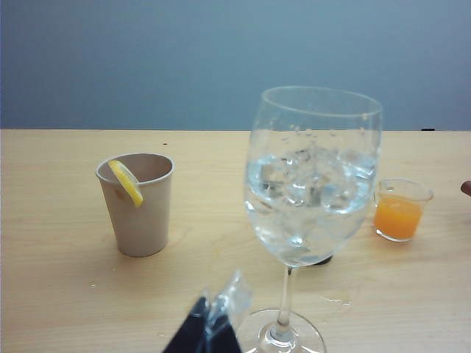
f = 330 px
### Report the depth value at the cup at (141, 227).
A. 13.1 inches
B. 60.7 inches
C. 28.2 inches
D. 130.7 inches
A. 13.1 inches

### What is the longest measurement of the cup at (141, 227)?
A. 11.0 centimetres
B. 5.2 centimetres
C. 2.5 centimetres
A. 11.0 centimetres

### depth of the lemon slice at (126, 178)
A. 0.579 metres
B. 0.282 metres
B. 0.282 metres

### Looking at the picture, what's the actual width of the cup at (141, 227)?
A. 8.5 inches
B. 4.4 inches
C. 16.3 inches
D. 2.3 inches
D. 2.3 inches

